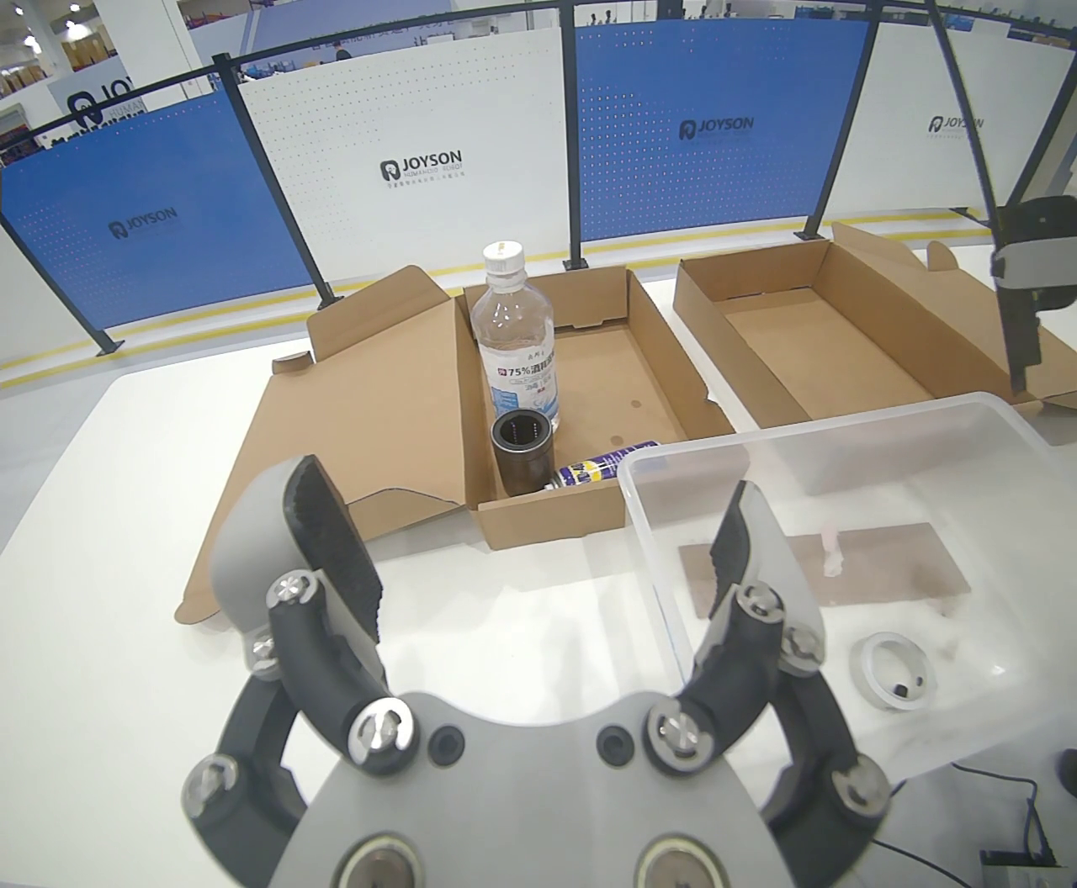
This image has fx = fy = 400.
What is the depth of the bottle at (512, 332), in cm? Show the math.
True span: about 13.3 cm
Edge pixels: (502, 241), (522, 408)
Span in the image = sqrt((522 - 502)^2 + (408 - 241)^2) = 168 px
Depth = focal length * true span / span in the image = 400 * 13.3 / 168 = 31.7 cm
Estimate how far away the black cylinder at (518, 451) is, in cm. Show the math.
True span: about 4.9 cm
Edge pixels: (494, 457), (554, 444)
Span in the image = sqrt((554 - 494)^2 + (457 - 444)^2) = 61 px
Depth = focal length * true span / span in the image = 400 * 4.9 / 61 = 32.1 cm
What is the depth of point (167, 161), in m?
1.757
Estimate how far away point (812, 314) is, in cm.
50.6
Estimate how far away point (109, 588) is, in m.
0.351
